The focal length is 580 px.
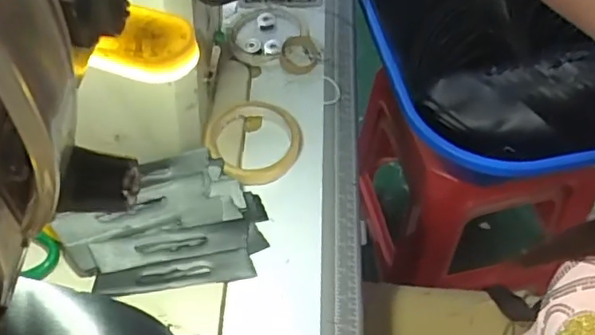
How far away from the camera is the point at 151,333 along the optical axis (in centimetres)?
30.3

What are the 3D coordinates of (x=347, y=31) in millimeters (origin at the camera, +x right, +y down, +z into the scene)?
(59, -161, 688)

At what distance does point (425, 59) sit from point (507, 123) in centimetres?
16.6

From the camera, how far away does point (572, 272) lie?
32.1 centimetres

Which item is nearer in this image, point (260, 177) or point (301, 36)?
point (260, 177)

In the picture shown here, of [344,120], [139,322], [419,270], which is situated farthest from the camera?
[419,270]

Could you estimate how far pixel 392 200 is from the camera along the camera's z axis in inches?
56.63

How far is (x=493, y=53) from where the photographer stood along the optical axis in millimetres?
802

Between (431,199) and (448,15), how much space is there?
27.0 cm

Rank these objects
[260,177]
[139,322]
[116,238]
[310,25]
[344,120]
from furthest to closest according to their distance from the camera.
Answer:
1. [310,25]
2. [344,120]
3. [260,177]
4. [116,238]
5. [139,322]

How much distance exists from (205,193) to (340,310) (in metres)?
0.154

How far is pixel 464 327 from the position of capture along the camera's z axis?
580 millimetres

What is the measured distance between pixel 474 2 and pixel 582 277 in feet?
2.016

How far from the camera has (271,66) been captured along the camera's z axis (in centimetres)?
63.7

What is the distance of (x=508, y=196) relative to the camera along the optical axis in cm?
88.7

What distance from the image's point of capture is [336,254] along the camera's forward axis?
51.1 cm

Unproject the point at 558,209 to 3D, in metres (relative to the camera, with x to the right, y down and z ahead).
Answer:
(0.413, 0.066, 0.920)

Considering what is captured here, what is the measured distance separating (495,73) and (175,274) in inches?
18.59

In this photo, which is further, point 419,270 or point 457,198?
point 419,270

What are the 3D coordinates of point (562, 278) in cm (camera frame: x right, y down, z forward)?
(14.9, 6.3, 32.7)

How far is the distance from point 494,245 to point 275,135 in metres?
0.864

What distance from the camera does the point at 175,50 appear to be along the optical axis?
0.786 ft
